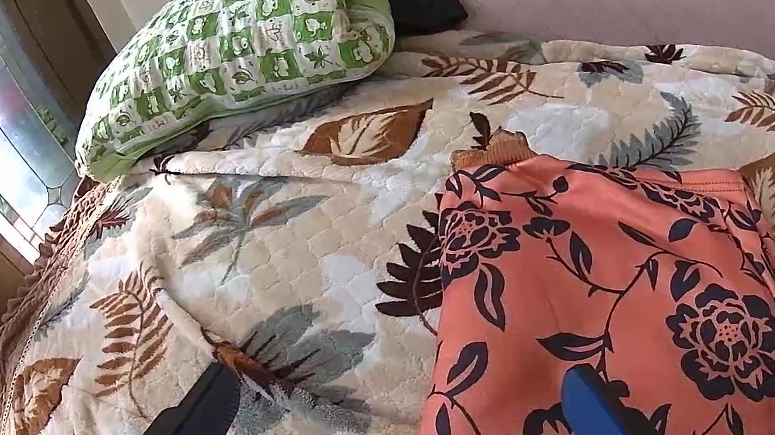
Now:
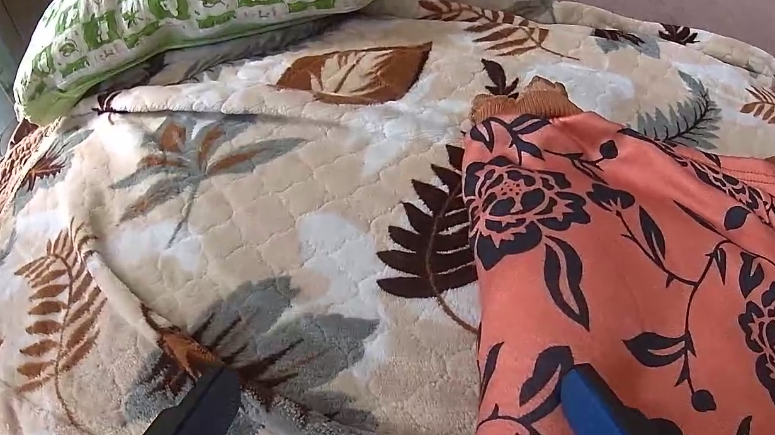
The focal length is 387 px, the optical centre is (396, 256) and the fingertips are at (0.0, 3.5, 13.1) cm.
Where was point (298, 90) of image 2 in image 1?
[319, 154]
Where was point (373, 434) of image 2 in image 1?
[363, 414]
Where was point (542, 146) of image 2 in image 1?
[499, 190]
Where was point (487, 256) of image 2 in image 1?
[444, 281]
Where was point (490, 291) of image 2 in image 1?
[442, 307]
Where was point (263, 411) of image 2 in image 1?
[286, 398]
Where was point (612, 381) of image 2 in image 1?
[523, 369]
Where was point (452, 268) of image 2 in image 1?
[433, 292]
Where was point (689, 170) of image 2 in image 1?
[638, 191]
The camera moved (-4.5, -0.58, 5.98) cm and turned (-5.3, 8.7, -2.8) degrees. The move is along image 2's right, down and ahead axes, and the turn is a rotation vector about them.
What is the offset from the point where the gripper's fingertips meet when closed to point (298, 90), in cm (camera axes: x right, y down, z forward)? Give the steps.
Same point in image 1: (319, 154)
Lens distortion: too large to triangulate
Estimated depth ~ 27.6 cm
Right of the camera ~ -7.6 cm
Down from the camera ~ -13.0 cm
Offset = (right, down, depth) - fingertips = (-7.6, -13.0, 27.6) - (0.0, 3.5, 13.1) = (-7.6, -16.5, 14.5) cm
If I closed now, would that point be between the fingertips? no
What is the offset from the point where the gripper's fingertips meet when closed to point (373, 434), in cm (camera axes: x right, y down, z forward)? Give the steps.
Same point in image 1: (363, 414)
Lens distortion: small
Without the rotation = (363, 414) rotated by (5.3, -8.7, 2.8) degrees = (298, 374)
Disparity in x = 298 - 373 = -75 px
Pixels from centre = 298 - 396 = -98 px
Depth = (focal length * move right - pixels from centre * move ahead) / disparity = (387 * (-4.5) - (-98) * 5.98) / (-75) = (-1741.5 - (-586.04)) / (-75) = -1155.46 / (-75) = 15.4 cm
Right of the camera ~ -1.0 cm
Down from the camera ~ 7.6 cm
Offset = (right, down, depth) - fingertips = (-1.0, 7.6, 15.4) - (0.0, 3.5, 13.1) = (-1.0, 4.1, 2.3) cm
If I closed now, would that point be between the fingertips? no
